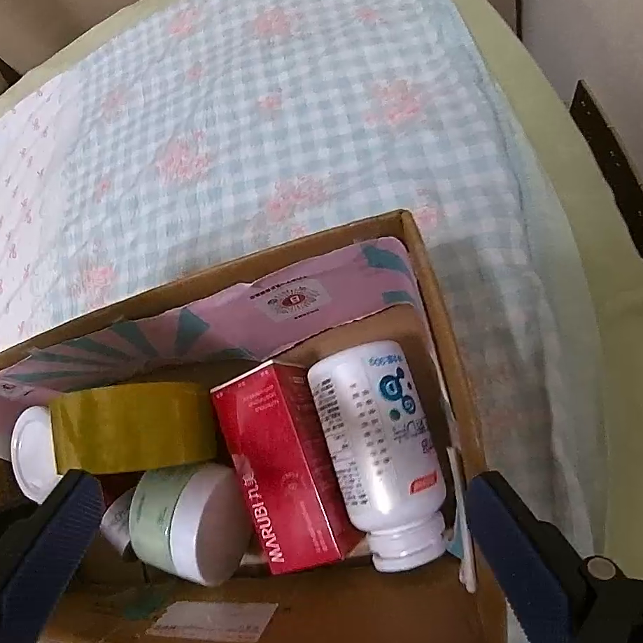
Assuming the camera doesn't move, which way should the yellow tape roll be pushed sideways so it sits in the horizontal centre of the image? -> right
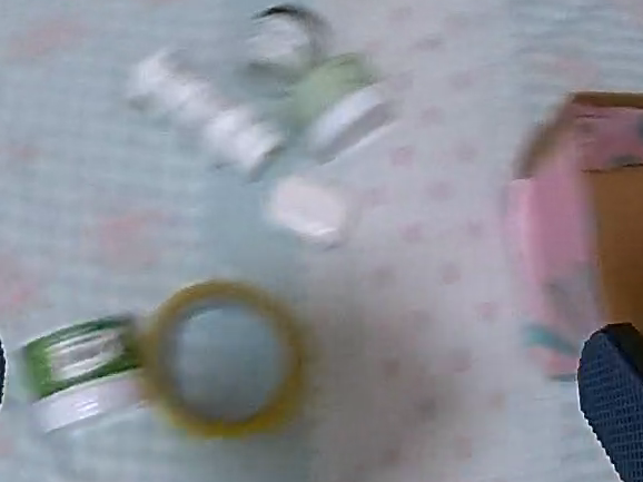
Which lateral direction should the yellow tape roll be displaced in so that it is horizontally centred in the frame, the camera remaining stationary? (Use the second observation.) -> right
